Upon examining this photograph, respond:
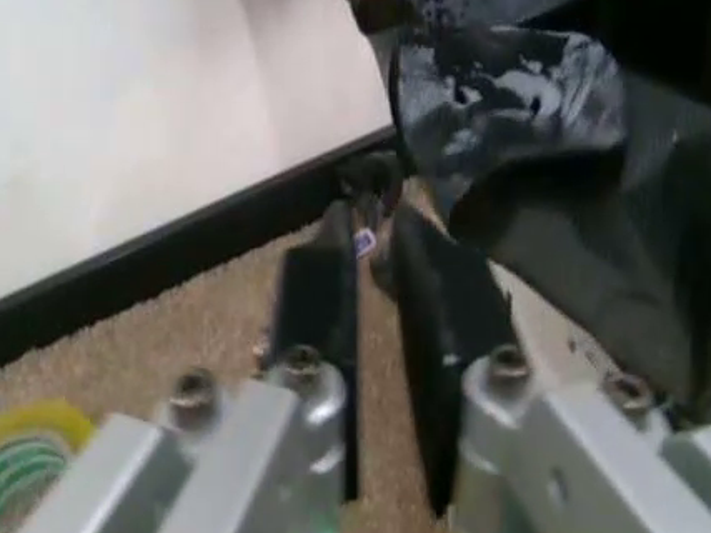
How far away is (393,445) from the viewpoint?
40.0 cm

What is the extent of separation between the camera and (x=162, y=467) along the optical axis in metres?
0.08

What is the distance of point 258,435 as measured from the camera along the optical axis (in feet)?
0.24

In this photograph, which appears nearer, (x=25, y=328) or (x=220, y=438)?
(x=220, y=438)

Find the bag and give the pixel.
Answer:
(580, 150)

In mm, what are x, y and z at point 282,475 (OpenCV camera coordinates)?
(-10, 22, 77)

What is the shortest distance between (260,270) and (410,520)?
8.99 inches

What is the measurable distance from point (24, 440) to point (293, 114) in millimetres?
288

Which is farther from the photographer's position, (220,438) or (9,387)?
(9,387)

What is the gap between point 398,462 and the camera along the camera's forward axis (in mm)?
394

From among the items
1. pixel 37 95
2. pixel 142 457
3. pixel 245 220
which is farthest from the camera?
pixel 245 220

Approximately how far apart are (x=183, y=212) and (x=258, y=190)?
0.230 ft

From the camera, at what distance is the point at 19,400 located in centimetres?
43.4

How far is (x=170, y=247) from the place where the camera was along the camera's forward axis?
0.48m

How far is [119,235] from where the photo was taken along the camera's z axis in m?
0.45

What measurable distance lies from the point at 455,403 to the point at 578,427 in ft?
0.07

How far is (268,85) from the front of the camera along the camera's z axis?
45.5 cm

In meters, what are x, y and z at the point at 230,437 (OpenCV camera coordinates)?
(-0.017, 0.018, 0.074)
